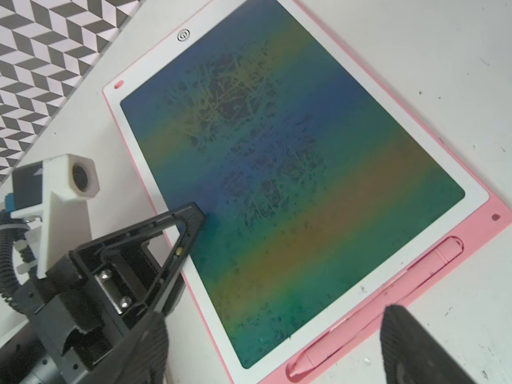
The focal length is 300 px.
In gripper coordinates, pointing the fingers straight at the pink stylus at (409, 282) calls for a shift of 0.104 metres to the right and 0.067 metres down.
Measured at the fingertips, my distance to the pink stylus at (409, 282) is 0.145 metres.
